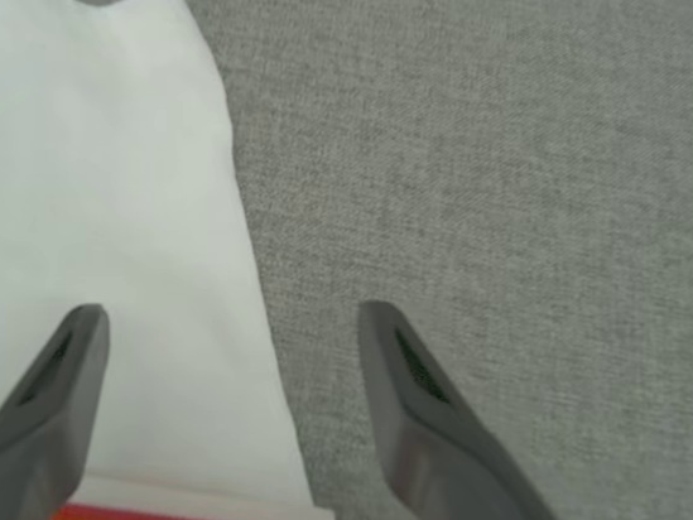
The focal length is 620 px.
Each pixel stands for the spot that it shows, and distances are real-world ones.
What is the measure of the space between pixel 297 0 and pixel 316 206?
0.06 meters

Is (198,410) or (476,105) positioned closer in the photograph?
(198,410)

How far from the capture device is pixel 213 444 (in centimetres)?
11.7

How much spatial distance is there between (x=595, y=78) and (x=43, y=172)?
0.441 ft

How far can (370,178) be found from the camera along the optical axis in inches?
5.68

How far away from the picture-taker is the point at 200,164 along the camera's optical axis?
0.13 meters

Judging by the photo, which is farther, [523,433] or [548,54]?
[548,54]

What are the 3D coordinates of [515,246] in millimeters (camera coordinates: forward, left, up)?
(149, -36, 3)

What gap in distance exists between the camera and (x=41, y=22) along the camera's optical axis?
124mm

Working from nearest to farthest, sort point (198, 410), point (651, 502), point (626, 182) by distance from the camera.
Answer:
point (198, 410) → point (651, 502) → point (626, 182)

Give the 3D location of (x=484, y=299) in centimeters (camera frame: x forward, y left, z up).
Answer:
(14.3, -2.9, -0.9)

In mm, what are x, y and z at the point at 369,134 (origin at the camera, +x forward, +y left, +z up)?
(148, -5, 29)

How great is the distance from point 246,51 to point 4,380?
92mm

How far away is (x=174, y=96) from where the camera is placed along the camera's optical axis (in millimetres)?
135

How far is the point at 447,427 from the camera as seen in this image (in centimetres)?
8.6

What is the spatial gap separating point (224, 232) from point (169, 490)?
0.05m

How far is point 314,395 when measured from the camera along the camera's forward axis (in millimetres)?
126

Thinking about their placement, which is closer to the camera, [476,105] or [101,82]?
[101,82]

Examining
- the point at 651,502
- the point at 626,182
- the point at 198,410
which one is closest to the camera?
the point at 198,410

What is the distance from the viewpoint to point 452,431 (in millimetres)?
85

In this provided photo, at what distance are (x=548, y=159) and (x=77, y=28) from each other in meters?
0.11

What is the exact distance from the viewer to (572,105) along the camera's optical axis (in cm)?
16.6

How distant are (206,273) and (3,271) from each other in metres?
0.04
